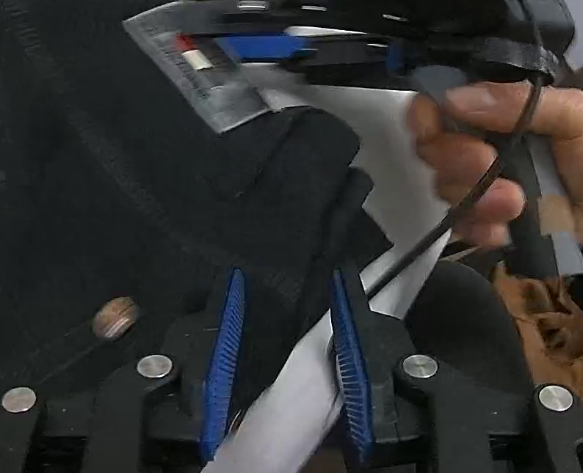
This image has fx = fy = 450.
Q1. What's the distance between the surface at (502, 439) and the surface at (507, 210)?
(a) 3.8 inches
(b) 6.8 inches
(c) 22.0 inches
(d) 12.2 inches
A1. (b) 6.8 inches

Q2. Which of these two is further from the camera: the surface at (190, 457), the surface at (507, 210)?
(a) the surface at (190, 457)
(b) the surface at (507, 210)
A2. (b) the surface at (507, 210)

Q3. Give the depth of the surface at (397, 451) relative to the camera.
(a) 0.5 inches
(b) 0.9 inches
(c) 1.6 inches
(d) 2.8 inches
A3. (d) 2.8 inches

Q4. Check whether the distance from the camera to the surface at (522, 23) exceeds 4.5 inches.
(a) Yes
(b) No
A4. (a) Yes

